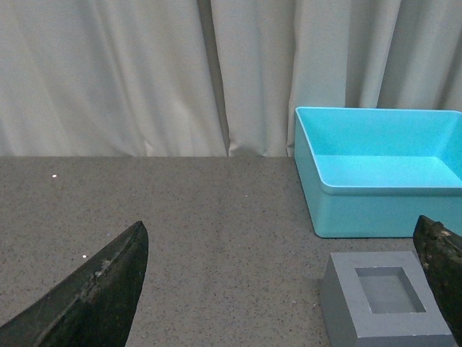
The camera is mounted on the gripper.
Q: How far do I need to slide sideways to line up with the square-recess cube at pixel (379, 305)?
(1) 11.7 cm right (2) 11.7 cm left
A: 1
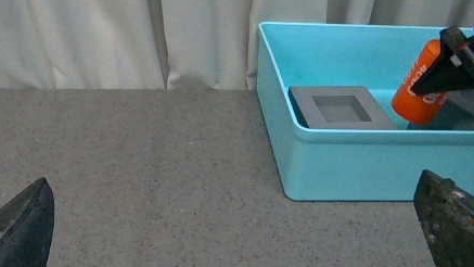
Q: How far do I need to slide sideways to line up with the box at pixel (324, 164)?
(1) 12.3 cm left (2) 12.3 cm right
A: 2
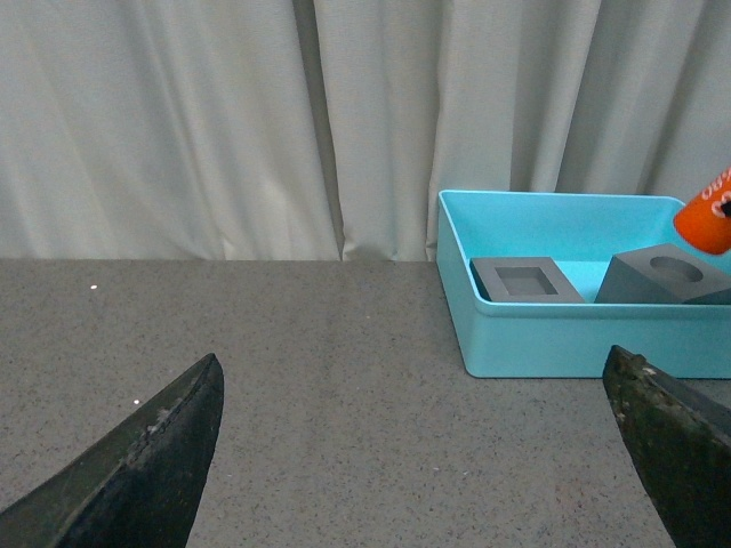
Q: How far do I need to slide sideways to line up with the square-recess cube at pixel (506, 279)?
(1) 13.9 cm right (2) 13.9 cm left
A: 1
